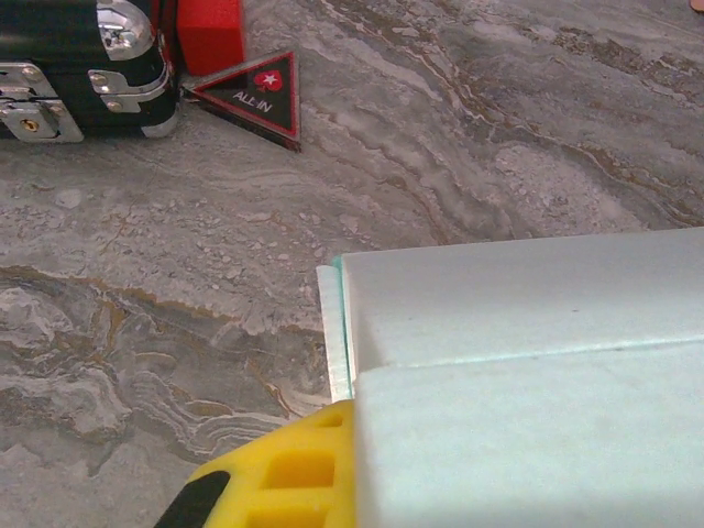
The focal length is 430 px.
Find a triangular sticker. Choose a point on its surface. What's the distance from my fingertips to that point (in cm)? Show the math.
Where the fingertips would meet: at (363, 427), depth ≈ 9.3 cm
Triangular sticker: at (253, 94), depth ≈ 21.9 cm
Ahead = object depth - fingertip depth = 21.9 - 9.3 = 12.6 cm
Right of the fingertips ≈ -5.4 cm
Down from the fingertips ≈ -12.2 cm
Total distance = √(ahead² + right² + down²) = √(12.6² + (-5.4)² + (-12.2)²) = 18.4 cm
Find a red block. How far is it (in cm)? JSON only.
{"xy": [209, 24], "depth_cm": 20.6}
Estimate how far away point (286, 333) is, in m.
0.177
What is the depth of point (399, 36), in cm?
26.2
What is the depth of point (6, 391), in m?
0.156
